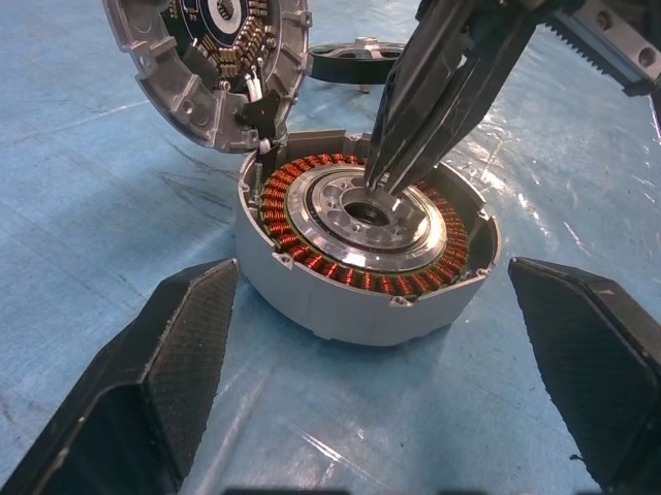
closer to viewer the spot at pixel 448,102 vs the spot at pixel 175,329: The spot at pixel 175,329
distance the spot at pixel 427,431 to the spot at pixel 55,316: 118 mm
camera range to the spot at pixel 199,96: 115 mm
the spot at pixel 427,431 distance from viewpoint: 123 mm
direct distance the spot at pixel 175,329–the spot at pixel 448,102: 106 mm
